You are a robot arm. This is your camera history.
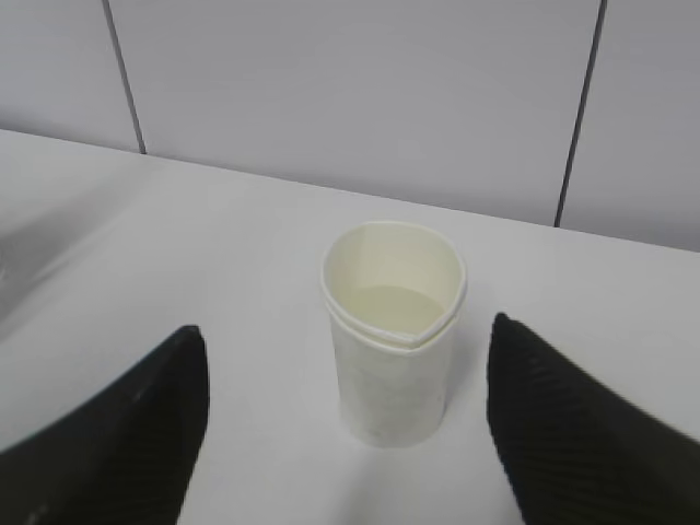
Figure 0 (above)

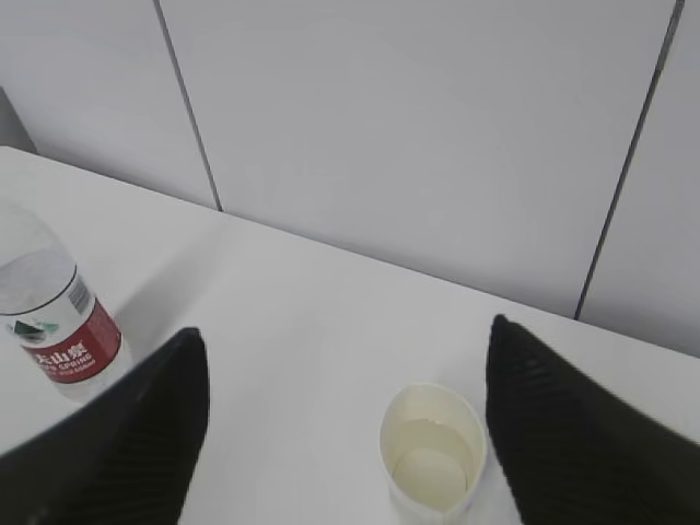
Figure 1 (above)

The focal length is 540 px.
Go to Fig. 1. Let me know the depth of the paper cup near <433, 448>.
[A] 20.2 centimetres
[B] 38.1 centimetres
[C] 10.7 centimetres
B
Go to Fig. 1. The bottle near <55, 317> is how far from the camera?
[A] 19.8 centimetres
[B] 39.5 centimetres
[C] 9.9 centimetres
B
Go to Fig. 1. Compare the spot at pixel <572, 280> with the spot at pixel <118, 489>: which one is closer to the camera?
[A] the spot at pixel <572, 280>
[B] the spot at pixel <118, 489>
B
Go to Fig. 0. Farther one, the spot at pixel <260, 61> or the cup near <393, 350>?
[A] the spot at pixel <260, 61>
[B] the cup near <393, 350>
A
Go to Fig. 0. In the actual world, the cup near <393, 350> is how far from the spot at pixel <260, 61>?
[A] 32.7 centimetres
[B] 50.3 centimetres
A
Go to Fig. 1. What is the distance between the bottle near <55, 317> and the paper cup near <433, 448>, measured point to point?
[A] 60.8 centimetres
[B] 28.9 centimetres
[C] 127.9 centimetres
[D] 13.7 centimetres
B
